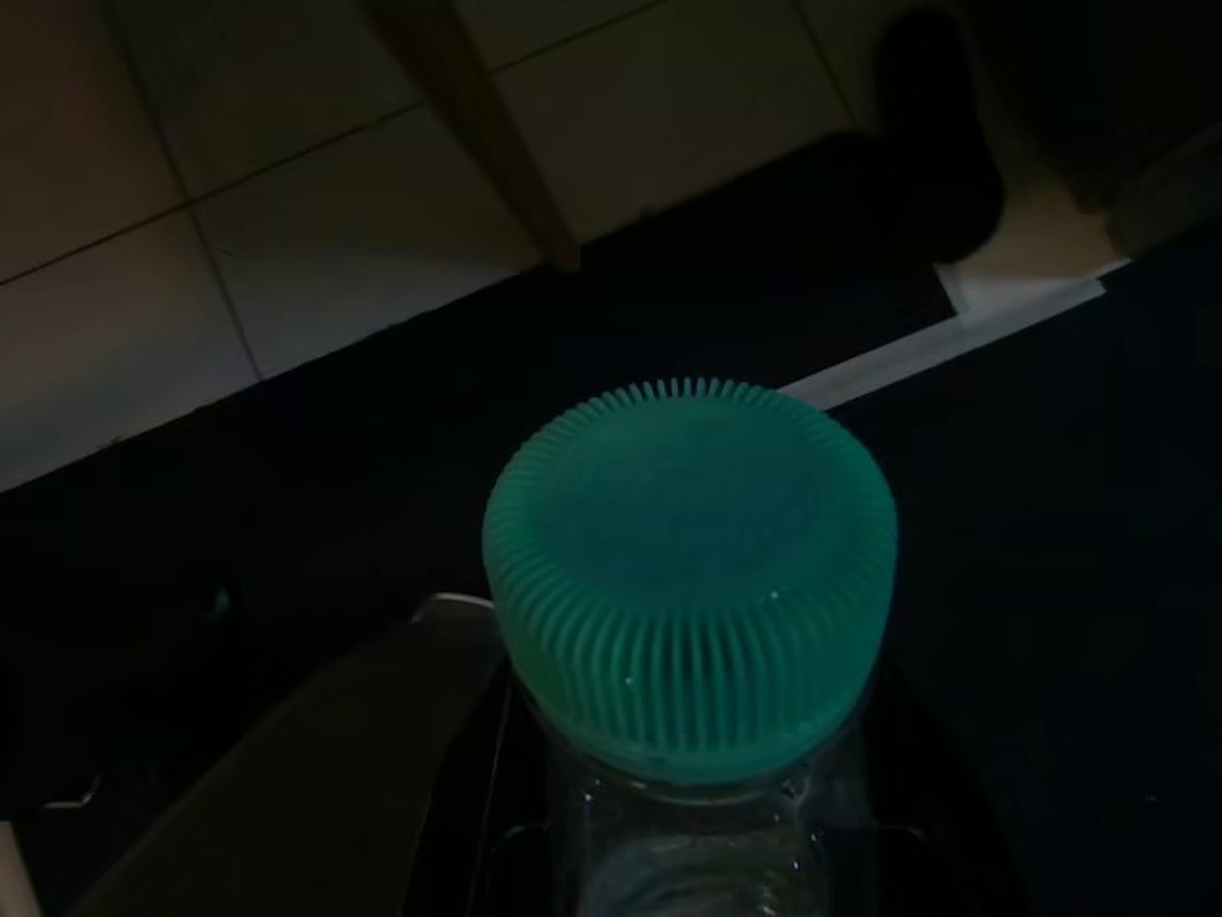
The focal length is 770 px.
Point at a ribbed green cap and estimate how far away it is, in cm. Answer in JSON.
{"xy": [688, 575], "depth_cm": 6.3}
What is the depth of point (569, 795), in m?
0.072
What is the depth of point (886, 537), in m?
0.071
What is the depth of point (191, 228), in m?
0.639
